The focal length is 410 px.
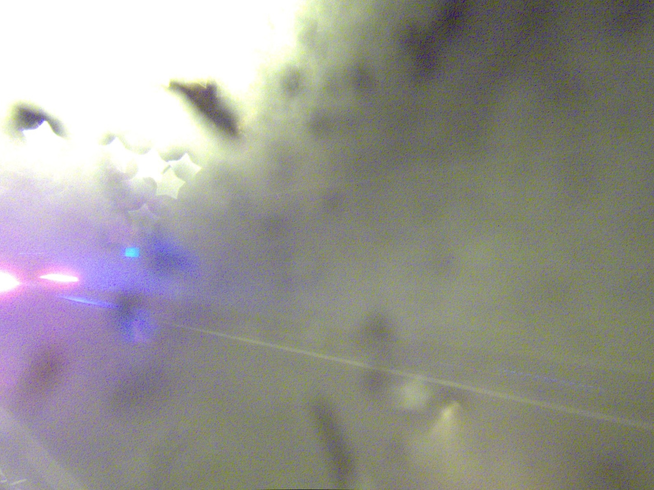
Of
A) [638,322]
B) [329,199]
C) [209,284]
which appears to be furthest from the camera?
[209,284]

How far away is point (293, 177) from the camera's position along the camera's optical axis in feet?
27.1

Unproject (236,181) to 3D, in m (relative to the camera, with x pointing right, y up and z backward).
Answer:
(-2.13, 1.44, -9.42)

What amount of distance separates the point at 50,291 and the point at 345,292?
17.9 feet

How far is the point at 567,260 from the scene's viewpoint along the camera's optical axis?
17.6 ft

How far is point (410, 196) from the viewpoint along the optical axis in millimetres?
6658

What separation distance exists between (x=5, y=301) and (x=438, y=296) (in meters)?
7.34

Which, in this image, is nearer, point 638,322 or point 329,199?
point 638,322

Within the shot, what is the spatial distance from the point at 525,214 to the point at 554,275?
87 centimetres

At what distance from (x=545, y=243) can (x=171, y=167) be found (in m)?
9.33

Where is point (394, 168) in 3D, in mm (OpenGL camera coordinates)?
(1117, 1250, -6858)

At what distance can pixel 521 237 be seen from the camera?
5694 mm

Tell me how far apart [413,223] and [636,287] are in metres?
2.94

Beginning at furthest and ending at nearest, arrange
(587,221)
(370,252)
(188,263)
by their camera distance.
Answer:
(188,263), (370,252), (587,221)

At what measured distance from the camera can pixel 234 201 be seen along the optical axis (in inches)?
372

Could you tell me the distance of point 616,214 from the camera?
5.02 m

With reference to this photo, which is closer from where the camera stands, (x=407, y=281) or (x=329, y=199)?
(x=407, y=281)

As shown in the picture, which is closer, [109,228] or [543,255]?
[543,255]

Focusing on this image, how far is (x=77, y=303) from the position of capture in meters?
7.65

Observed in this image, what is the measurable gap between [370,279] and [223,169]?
186 inches

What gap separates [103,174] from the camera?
1338 cm

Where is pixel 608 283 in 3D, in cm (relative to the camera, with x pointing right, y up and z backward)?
(338, -45, -507)

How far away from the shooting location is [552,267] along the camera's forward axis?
5.44 metres
